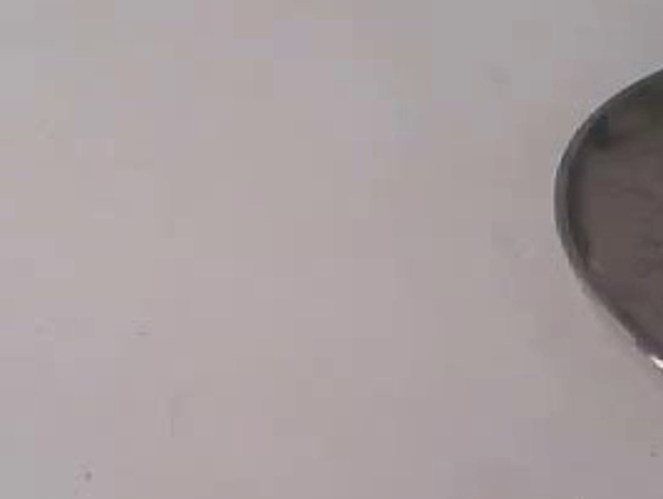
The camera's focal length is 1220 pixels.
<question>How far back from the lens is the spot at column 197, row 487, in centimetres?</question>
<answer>31.5 centimetres</answer>
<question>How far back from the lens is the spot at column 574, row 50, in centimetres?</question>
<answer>54.3 centimetres</answer>
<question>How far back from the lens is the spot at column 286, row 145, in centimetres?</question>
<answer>47.2 centimetres</answer>
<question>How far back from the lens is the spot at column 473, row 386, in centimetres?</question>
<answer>35.1 centimetres</answer>
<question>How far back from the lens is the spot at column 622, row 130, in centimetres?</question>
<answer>45.7 centimetres</answer>
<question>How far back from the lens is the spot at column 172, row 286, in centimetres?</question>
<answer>39.3 centimetres</answer>
